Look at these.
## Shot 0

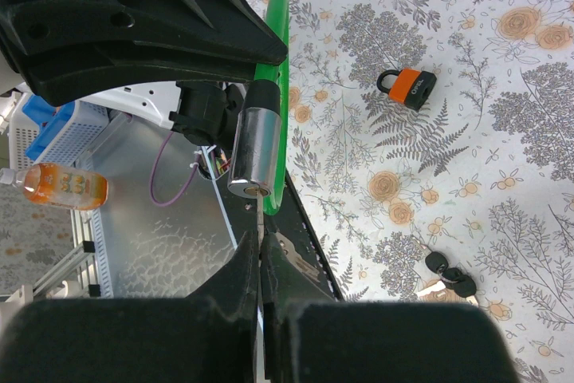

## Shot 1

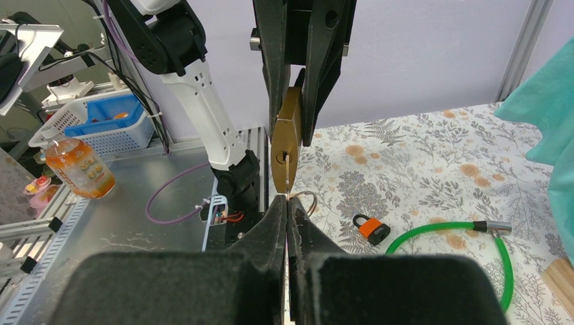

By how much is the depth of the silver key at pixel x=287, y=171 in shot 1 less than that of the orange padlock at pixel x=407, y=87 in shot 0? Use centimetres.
24.5 cm
